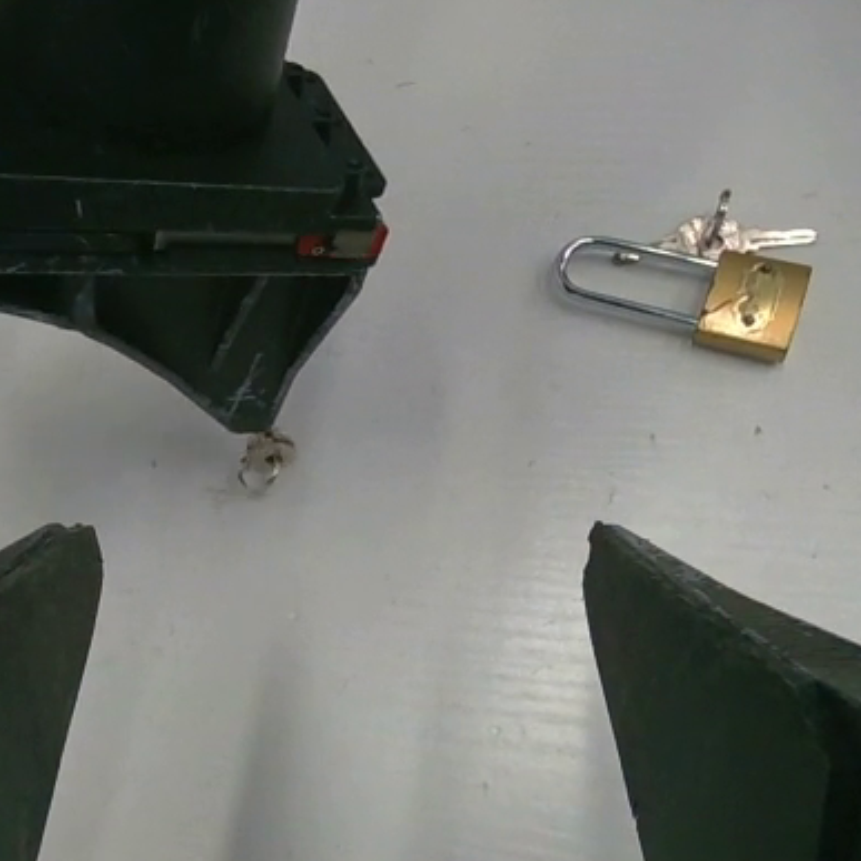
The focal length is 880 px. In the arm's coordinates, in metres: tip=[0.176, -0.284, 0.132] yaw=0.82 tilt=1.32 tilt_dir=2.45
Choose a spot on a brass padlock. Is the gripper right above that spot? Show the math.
Brass padlock: pixel (753, 303)
Where the gripper would land: (440, 666)
Error right in the picture ~ 0.100 m
Error up in the picture ~ 0.098 m
Picture right, in the arm's axes = (cos(yaw), sin(yaw)) = (cos(0.82), sin(0.82)) = (0.682, 0.731)
Picture up, in the arm's axes = (-sin(yaw), cos(yaw)) = (-0.731, 0.682)
Move = error right * picture right + error up * picture up = 0.100 * (0.682, 0.731) + 0.098 * (-0.731, 0.682) = (-0.003, 0.140) m
New position = tip + move = (0.176, -0.284) + (-0.003, 0.140) = (0.173, -0.144) m
Distance to move = sqrt((-0.003)**2 + 0.140**2) = 0.140 m
Lined up (within 0.02 m)? 0.140 >= 0.02, so no
